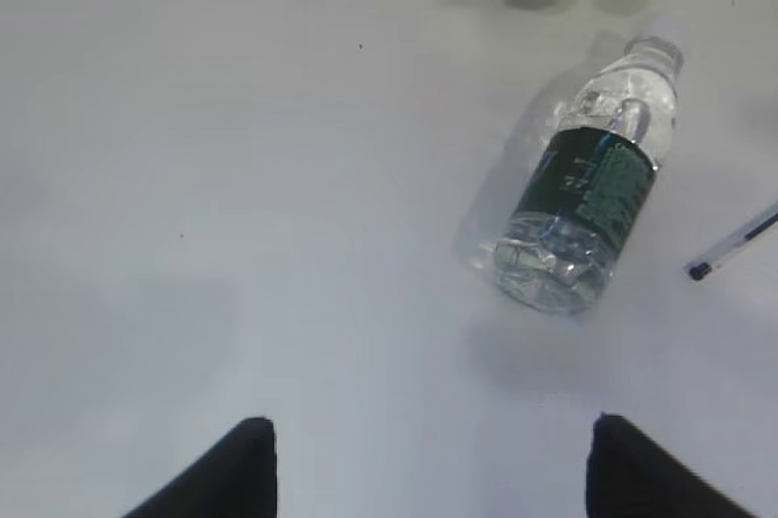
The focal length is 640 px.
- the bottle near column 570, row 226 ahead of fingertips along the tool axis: 20 cm.
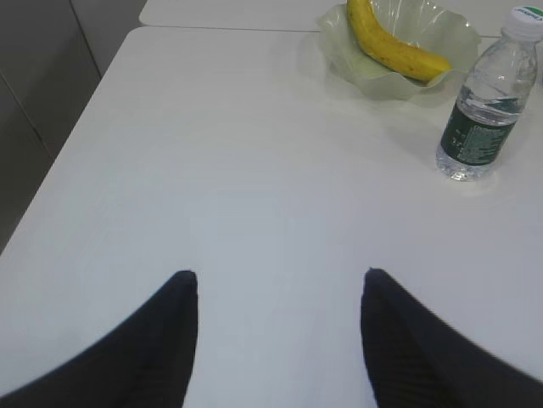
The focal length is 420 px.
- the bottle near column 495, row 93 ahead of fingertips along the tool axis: 29 cm.
